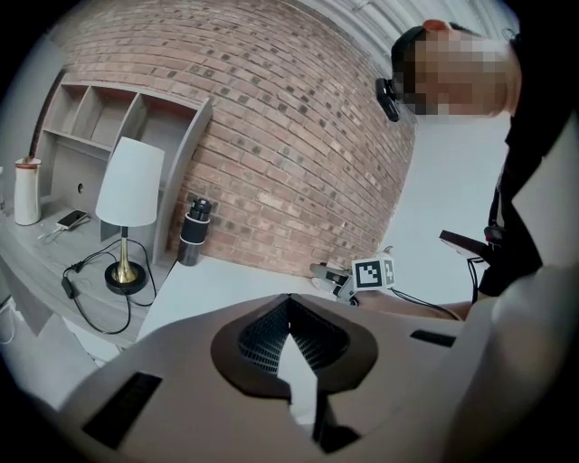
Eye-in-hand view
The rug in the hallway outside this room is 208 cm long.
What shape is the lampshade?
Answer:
A slightly tapered cylinder
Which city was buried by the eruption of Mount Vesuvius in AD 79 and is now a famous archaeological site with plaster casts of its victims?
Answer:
The city was Pompeii.
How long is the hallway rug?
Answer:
The hallway rug is 208 cm long.
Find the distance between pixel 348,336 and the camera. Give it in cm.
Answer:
5.2 centimetres
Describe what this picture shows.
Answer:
A fisheye view of a room with a brick-patterned wall, a desk with shelves, a lamp and a dark bottle, and a person in dark clothing at the right whose face is pixelated.
